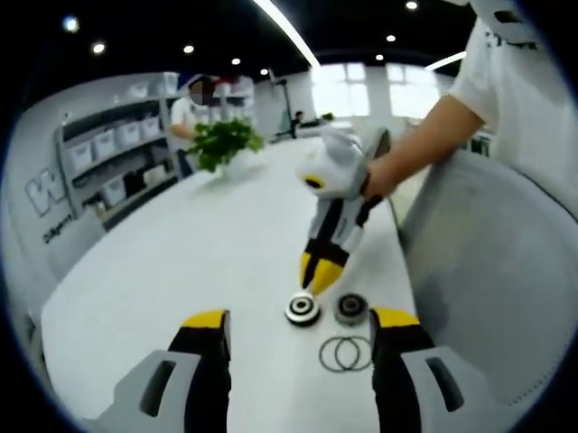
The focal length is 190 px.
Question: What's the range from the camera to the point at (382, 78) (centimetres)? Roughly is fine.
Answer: 352cm

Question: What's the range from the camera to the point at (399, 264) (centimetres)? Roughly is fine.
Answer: 26cm

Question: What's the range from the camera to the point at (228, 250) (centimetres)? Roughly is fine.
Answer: 37cm

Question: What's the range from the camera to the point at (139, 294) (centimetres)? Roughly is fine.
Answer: 28cm

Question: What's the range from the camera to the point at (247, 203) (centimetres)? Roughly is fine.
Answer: 57cm

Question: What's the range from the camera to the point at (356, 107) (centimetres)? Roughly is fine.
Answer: 409cm

